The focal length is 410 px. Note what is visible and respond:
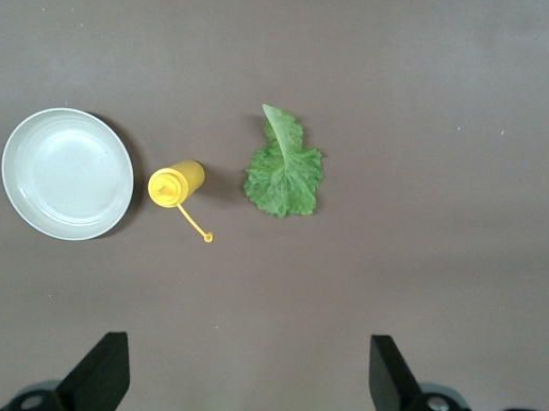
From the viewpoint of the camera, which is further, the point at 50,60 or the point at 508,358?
the point at 508,358

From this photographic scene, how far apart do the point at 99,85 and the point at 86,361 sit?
22.29 inches

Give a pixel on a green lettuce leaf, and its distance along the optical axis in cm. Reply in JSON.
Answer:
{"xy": [283, 166], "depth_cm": 59.9}

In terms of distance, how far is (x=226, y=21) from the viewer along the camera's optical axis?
0.580 m

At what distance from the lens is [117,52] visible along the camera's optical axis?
0.595 m

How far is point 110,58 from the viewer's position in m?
0.598

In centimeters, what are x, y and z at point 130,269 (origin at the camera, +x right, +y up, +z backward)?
(-23.1, -10.2, -66.6)

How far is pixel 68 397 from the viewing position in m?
0.115

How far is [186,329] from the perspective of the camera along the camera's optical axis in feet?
2.245

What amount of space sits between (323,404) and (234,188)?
399 mm

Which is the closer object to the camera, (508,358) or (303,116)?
(303,116)

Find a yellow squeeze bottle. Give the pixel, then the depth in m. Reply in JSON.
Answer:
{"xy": [172, 186], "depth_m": 0.482}

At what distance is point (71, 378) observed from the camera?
0.120 m

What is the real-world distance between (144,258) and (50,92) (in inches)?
11.33

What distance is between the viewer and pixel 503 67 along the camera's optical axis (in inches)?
22.78

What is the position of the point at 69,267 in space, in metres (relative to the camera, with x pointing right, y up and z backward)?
(-0.331, -0.100, -0.669)

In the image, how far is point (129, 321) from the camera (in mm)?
685

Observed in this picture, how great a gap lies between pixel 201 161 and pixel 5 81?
315 millimetres

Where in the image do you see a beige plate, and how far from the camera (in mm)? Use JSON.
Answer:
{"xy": [67, 173], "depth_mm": 631}

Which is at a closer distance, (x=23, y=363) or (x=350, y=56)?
(x=350, y=56)
